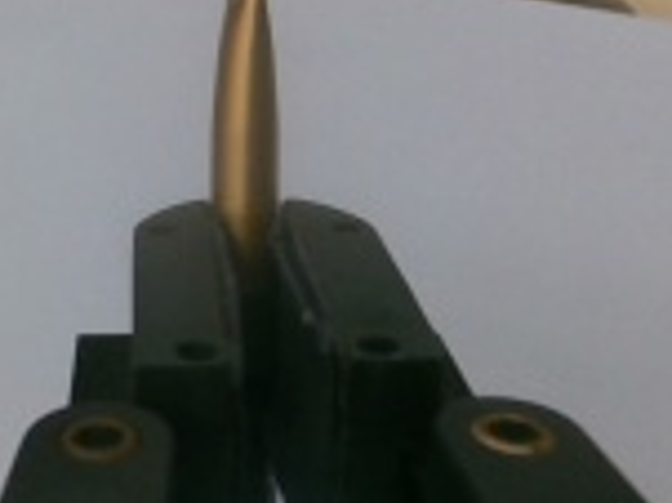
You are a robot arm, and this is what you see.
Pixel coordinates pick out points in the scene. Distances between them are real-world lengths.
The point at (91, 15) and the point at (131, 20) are 18 mm apart.
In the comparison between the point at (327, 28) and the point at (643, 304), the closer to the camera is the point at (643, 304).
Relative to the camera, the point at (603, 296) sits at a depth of 277 mm.
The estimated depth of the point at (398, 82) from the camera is 339 mm.
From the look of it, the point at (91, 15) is 373 mm from the camera.
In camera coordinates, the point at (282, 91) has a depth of 338 mm.
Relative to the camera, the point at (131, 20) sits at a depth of 369 mm.
